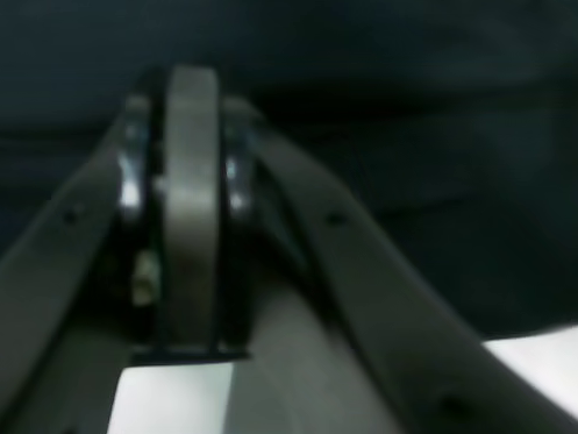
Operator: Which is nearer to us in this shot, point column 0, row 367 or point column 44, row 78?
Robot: Point column 0, row 367.
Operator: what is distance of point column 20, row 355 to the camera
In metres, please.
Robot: 0.061 metres from the camera.
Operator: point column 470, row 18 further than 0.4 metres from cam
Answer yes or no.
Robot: no
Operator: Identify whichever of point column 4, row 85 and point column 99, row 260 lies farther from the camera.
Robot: Point column 4, row 85, by depth.
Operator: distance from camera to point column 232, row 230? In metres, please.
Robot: 0.097 metres, roughly.
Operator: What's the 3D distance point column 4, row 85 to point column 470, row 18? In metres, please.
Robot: The distance is about 0.120 metres.
